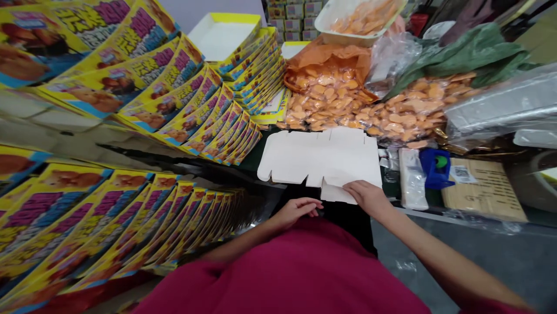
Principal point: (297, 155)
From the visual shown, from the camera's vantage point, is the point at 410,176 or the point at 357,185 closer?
the point at 357,185

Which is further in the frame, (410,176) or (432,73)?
(432,73)

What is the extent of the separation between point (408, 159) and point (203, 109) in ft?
2.200

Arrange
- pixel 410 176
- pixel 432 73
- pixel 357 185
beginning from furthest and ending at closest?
pixel 432 73
pixel 410 176
pixel 357 185

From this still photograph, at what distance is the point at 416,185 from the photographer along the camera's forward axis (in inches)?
17.74

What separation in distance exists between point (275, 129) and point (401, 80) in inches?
22.61

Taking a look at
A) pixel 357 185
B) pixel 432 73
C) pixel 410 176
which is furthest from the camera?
pixel 432 73

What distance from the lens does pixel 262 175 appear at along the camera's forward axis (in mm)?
547

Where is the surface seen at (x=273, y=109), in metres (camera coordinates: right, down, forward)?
(-0.118, -0.302, 0.683)

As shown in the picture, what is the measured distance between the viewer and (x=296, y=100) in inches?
27.17

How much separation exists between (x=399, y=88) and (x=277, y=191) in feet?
3.836

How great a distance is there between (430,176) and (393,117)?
0.334 metres

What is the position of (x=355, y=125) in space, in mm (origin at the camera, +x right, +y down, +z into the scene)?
(271, -188, 647)

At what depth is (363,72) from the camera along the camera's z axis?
1.842ft

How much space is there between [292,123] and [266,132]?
5.48 inches

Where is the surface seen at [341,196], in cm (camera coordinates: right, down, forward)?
(14.2, 17.3, 44.5)

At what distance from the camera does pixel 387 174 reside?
51.0 centimetres

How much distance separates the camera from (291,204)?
1.107 ft

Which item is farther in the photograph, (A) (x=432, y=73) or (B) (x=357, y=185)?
(A) (x=432, y=73)

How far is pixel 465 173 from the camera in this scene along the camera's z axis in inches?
18.94

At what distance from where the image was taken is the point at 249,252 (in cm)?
24.3

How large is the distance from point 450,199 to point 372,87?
656 mm

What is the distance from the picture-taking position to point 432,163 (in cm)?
47.6
